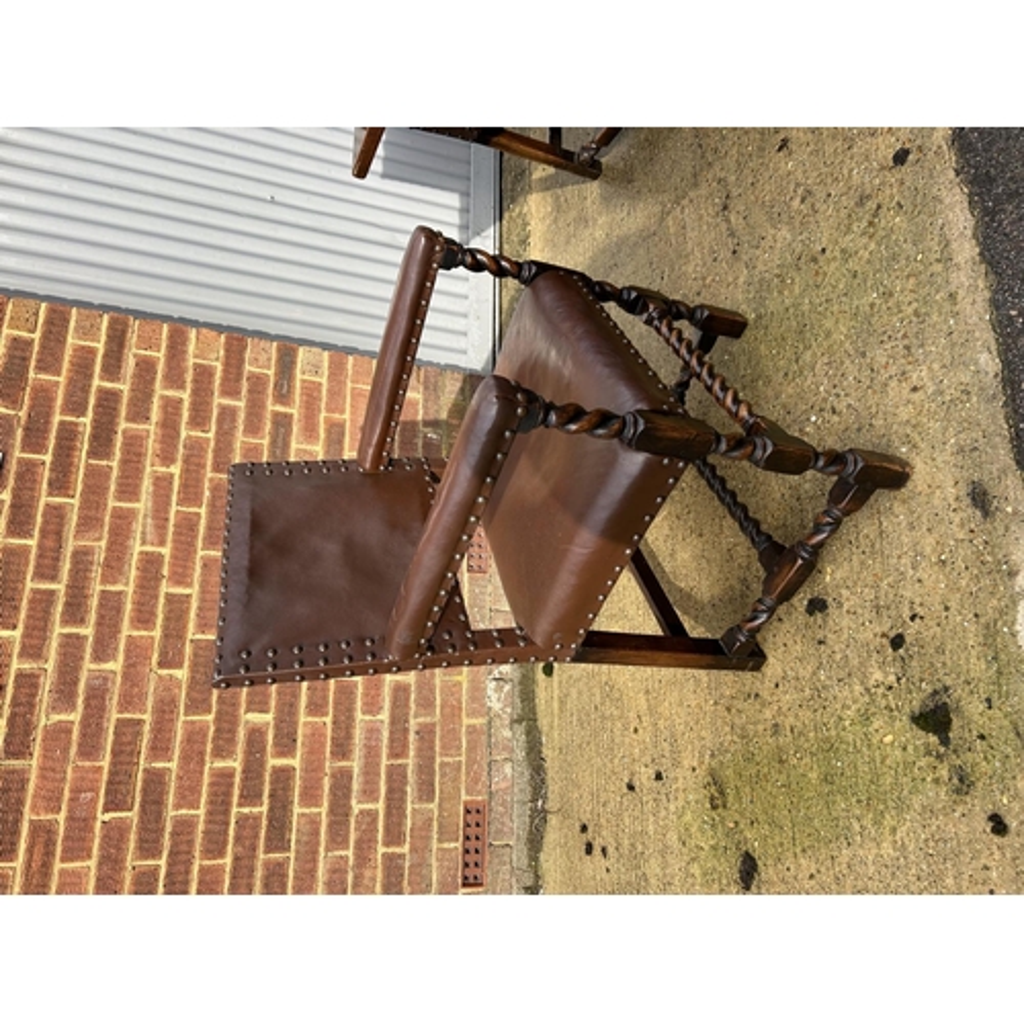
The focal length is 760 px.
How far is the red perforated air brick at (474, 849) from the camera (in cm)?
262.5
